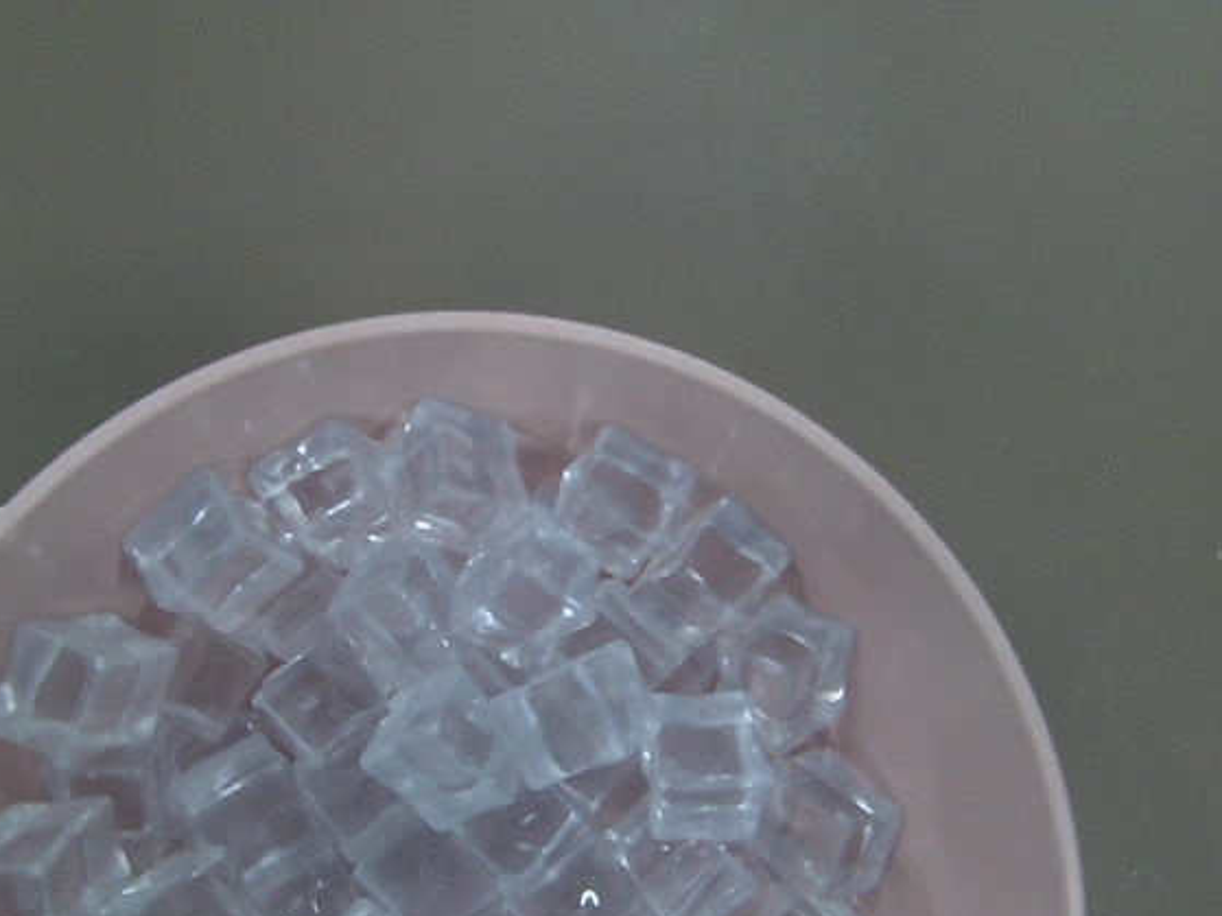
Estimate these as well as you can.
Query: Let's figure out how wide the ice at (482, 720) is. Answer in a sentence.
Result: I'd put it at 26 millimetres.
